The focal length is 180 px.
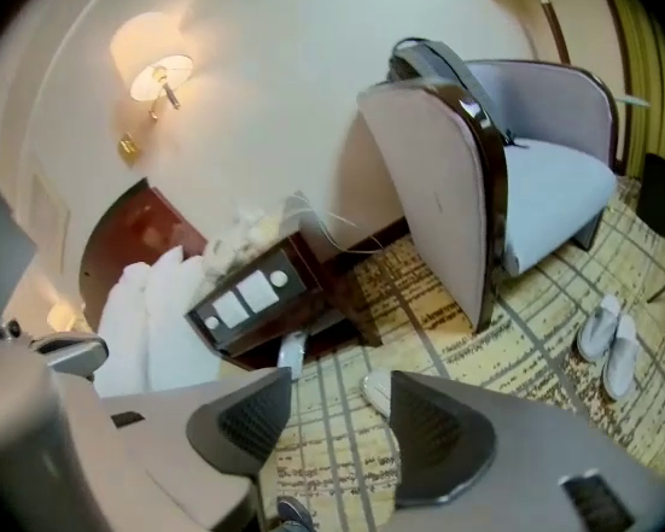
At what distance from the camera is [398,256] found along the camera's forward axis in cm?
90.7

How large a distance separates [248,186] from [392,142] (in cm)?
61.1

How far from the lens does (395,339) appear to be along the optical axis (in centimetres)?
62.4

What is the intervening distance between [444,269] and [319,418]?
69.7 cm

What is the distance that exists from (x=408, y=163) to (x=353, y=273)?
0.661 m

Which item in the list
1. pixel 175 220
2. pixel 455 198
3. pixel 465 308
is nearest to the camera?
pixel 455 198

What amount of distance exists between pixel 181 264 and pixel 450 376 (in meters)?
1.195

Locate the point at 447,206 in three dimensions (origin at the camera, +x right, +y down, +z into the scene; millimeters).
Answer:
(246, -130, 347)

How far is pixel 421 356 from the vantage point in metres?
0.532

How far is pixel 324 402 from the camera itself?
1.909ft

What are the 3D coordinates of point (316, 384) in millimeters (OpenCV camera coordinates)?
(-65, 475, 649)

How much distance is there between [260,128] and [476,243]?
0.825 metres

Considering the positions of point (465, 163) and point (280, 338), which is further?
point (280, 338)

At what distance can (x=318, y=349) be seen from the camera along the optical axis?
63.2 cm

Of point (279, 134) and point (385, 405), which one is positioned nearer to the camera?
point (385, 405)

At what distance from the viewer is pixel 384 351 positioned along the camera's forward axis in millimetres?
612

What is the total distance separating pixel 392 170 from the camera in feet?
1.965

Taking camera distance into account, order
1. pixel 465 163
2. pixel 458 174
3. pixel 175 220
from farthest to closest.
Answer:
pixel 175 220
pixel 458 174
pixel 465 163

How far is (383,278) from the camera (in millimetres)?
862

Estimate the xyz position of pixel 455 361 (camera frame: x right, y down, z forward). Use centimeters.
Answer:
(38.7, 29.6, 46.2)

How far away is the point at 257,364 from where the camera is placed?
2.122 feet

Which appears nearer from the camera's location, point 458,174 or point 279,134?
point 458,174

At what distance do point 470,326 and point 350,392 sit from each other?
0.478 meters
